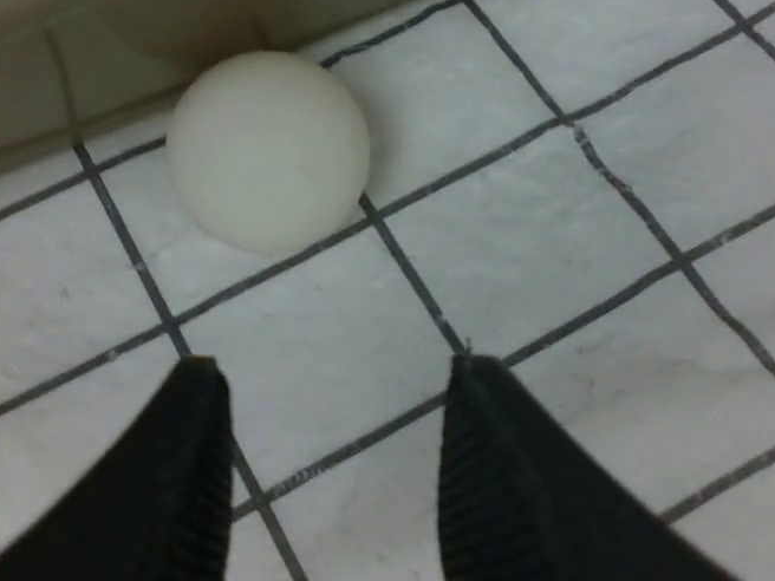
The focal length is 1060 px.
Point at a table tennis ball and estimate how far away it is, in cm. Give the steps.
Location: (268, 136)
Edge pixels: (223, 63), (316, 240)
Apparent size = √((316 − 223)² + (240 − 63)²) = 200 px
Actual size ≈ 3.8 cm
Distance = focal length × actual size / apparent size = 1060 × 3.8 / 200 = 20.1 cm
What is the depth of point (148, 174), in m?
0.226
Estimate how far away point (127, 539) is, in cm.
8.0
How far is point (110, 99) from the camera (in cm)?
20.8
